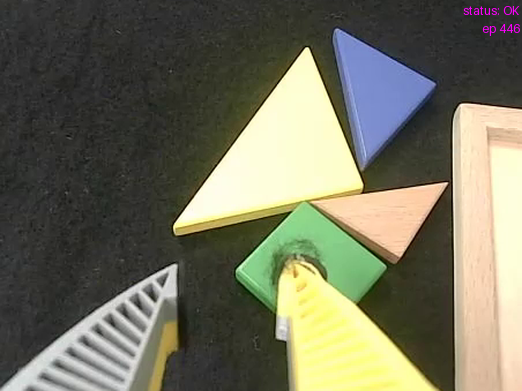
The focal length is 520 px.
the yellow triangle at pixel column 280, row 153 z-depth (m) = 0.190
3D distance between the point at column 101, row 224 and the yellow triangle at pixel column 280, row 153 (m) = 0.069
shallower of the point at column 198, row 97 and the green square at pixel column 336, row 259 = green square at pixel column 336, row 259
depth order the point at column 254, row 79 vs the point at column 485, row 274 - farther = point at column 254, row 79
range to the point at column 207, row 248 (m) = 0.181
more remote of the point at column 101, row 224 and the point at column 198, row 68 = point at column 198, row 68
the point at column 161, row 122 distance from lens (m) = 0.205
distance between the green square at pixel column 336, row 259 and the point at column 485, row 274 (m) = 0.047
